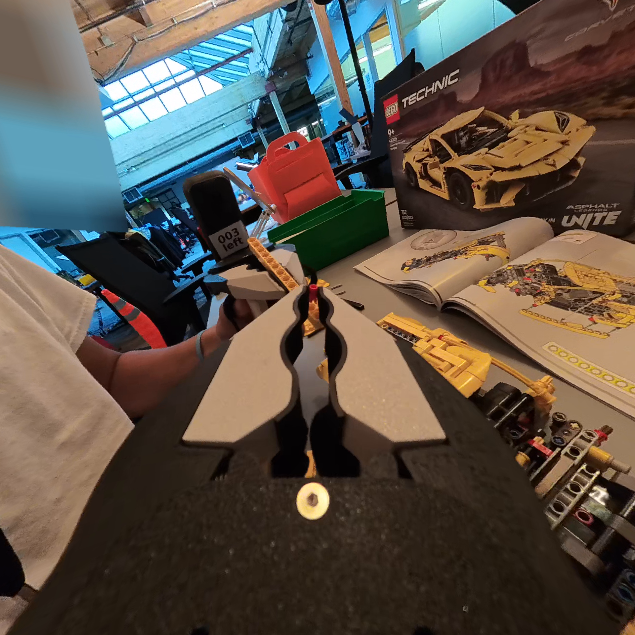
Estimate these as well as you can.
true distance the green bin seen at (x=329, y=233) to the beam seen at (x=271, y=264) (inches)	17.6
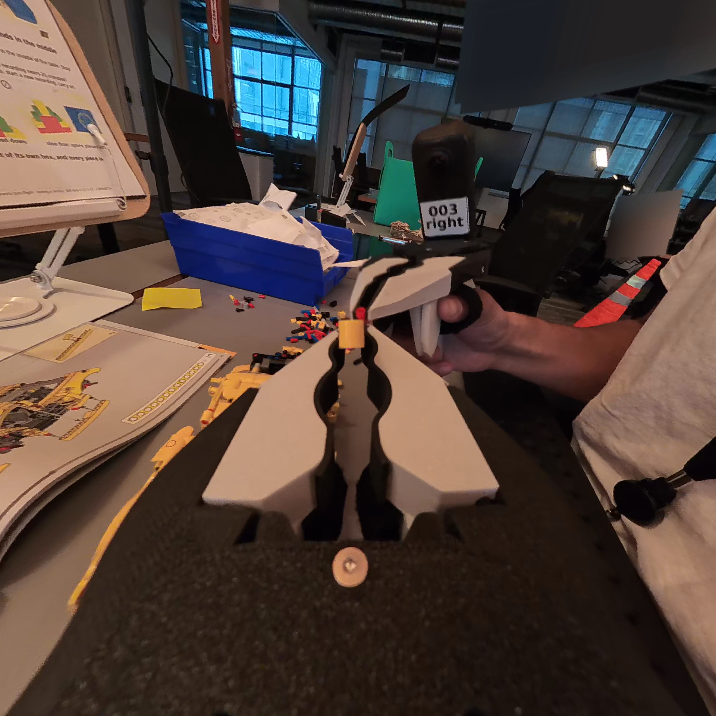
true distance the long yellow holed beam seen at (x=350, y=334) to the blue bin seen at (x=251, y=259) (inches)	18.1
